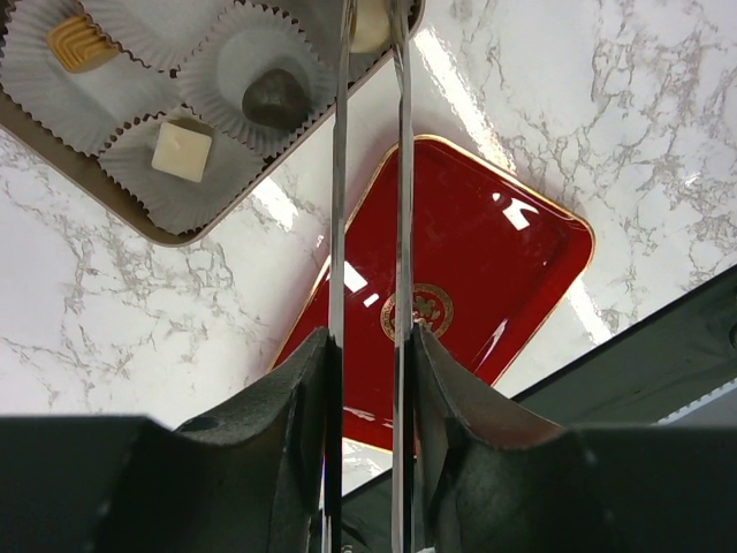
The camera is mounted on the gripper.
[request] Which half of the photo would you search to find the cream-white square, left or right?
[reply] left
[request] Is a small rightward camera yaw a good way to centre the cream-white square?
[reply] no
